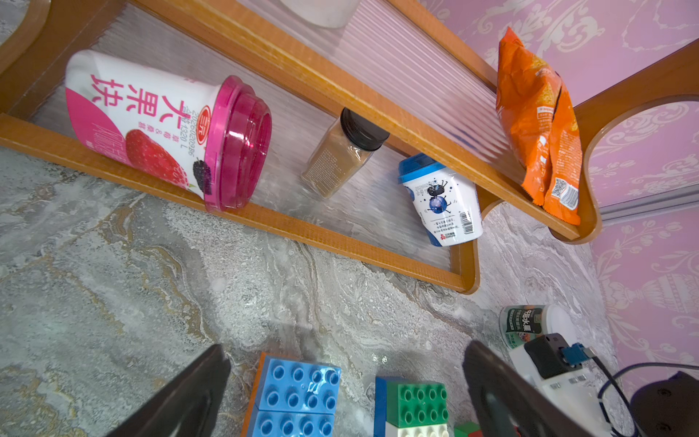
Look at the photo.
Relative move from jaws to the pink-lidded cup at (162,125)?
Left by 12.0 cm; up by 6.5 cm; forward by 10.5 cm.
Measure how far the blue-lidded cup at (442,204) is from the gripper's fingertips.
24.2 cm.
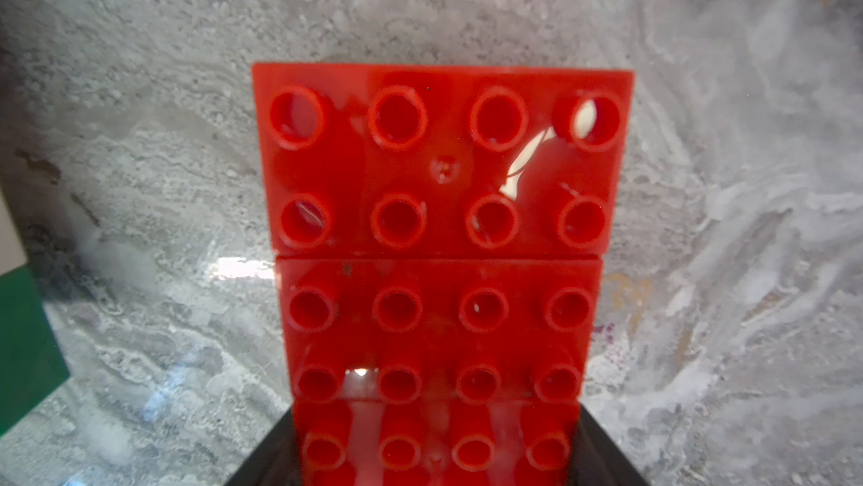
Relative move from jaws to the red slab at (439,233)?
Right by 0.1 cm; up by 5.5 cm; back by 0.5 cm.
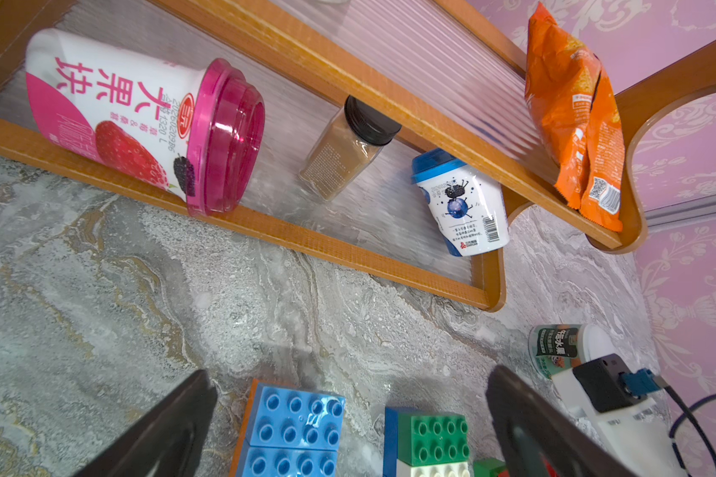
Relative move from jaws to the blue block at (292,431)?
Left by 4.0 cm; down by 11.6 cm; forward by 4.7 cm.
